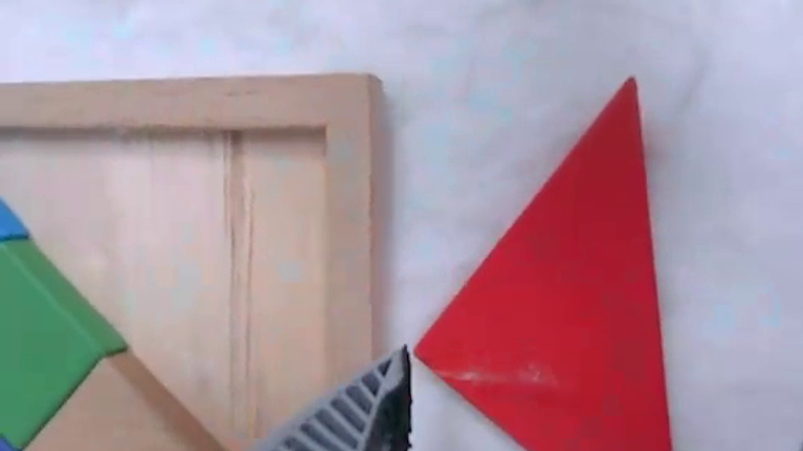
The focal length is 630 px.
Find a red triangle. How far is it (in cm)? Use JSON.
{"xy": [579, 330], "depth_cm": 12.2}
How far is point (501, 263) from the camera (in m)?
0.124
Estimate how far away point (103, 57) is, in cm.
14.4
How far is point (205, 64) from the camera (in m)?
0.139
